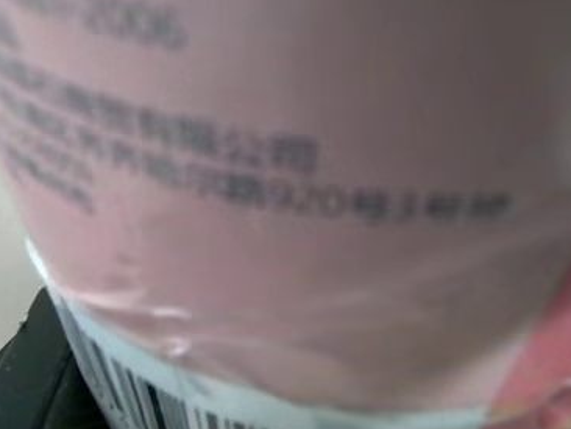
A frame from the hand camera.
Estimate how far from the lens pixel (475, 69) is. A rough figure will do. approx. 39 millimeters
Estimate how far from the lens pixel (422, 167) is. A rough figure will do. approx. 42 millimeters
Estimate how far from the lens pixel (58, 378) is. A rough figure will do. approx. 65 millimeters
